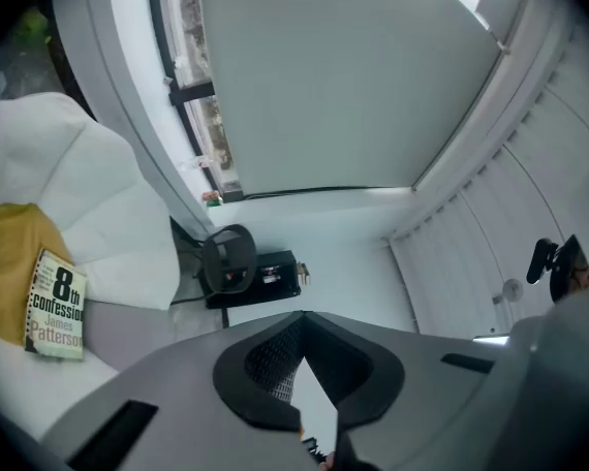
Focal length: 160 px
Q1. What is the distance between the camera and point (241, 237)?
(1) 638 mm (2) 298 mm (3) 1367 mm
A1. (3)

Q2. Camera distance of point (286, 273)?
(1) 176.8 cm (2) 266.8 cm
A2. (1)

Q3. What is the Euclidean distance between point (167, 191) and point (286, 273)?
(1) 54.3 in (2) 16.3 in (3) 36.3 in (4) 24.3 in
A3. (1)

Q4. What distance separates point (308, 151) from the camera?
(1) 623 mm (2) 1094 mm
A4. (2)

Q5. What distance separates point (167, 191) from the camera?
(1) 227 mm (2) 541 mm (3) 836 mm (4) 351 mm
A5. (3)

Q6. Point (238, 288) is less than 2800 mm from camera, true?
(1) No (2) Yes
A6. (2)

